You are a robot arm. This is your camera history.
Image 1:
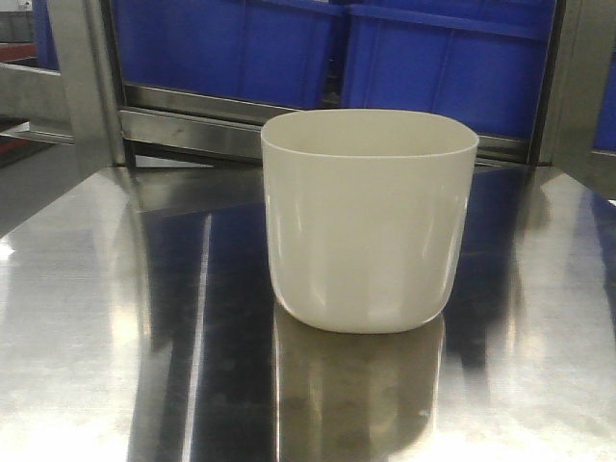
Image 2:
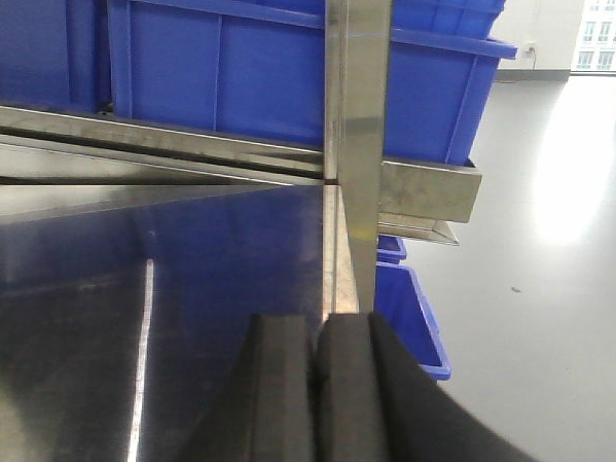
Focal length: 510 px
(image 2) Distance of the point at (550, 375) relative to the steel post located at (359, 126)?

49.4 inches

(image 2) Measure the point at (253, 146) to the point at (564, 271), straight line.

69.3 inches

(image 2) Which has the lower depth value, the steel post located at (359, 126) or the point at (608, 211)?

The steel post located at (359, 126)

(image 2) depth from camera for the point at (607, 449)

48.6 inches

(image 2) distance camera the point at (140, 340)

13.2 inches

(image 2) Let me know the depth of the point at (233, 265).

16.4 inches

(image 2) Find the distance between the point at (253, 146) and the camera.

23.2 inches

